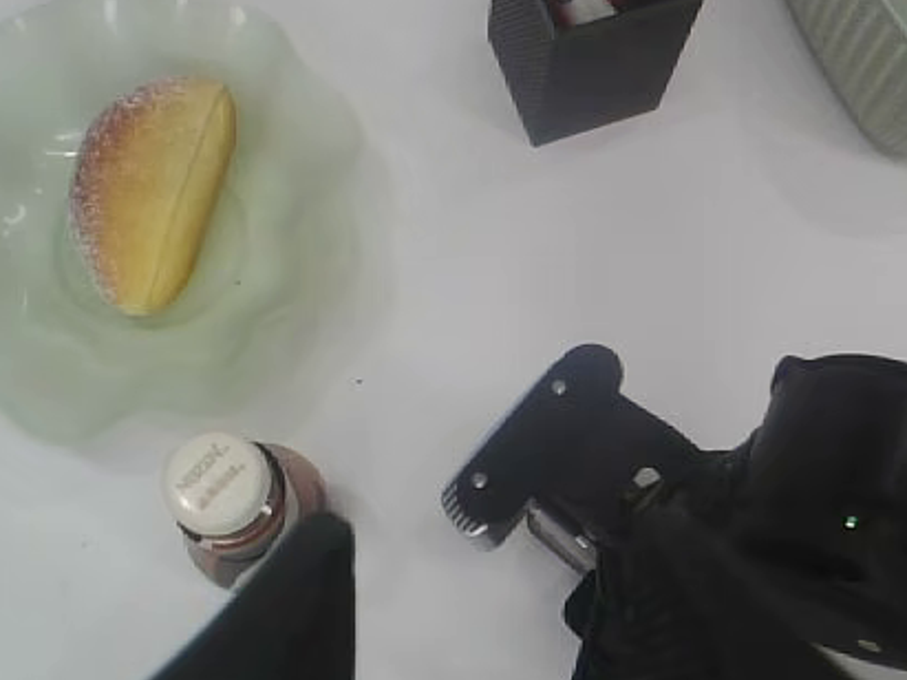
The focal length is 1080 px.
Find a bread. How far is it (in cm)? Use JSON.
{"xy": [153, 157], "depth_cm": 48.5}
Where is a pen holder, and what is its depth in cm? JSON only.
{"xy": [585, 76], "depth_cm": 50.3}
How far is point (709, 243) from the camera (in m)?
0.549
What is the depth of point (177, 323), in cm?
51.9
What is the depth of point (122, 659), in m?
0.476
